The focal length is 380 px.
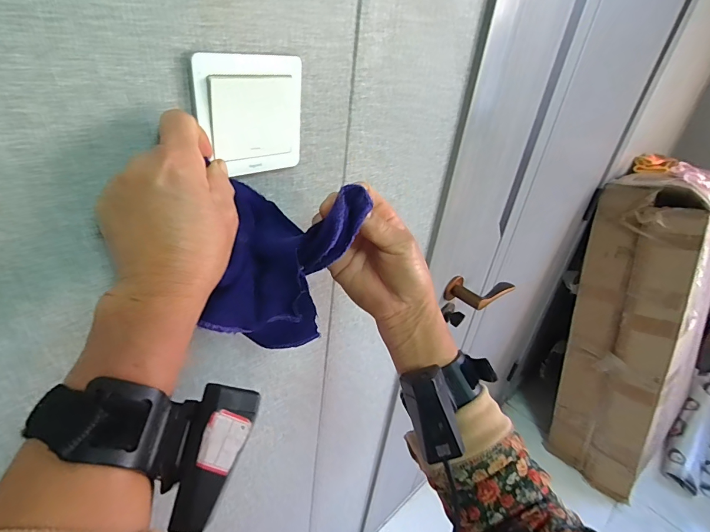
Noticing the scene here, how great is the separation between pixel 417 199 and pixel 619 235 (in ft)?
3.387

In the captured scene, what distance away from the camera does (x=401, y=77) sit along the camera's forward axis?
15.22 inches

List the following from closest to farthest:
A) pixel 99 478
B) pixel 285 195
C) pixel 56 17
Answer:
pixel 99 478, pixel 56 17, pixel 285 195

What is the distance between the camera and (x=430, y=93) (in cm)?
42.8

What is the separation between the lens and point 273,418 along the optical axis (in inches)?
20.38

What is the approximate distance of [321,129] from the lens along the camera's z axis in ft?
1.148

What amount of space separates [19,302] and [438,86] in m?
0.425

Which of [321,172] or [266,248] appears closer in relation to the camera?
[266,248]

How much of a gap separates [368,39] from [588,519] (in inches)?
70.97

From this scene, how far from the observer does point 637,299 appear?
123.2 centimetres

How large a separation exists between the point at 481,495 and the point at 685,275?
122.6 centimetres

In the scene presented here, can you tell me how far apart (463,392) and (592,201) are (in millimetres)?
1127

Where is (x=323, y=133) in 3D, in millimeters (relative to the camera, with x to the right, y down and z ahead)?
(-29, -122, 354)

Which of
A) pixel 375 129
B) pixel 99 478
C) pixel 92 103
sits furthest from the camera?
pixel 375 129

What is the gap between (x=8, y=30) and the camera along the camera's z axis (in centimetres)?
19.2

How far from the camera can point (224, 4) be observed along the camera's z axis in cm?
25.2

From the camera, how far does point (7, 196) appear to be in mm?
220

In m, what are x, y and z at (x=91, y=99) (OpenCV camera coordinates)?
(-0.155, -0.099, 0.227)

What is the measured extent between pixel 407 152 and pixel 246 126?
8.38 inches

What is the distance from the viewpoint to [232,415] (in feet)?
0.679

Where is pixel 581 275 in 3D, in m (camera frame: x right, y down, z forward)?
(0.779, 0.031, 1.321)

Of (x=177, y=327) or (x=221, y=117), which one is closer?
(x=177, y=327)

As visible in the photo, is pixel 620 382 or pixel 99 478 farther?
pixel 620 382
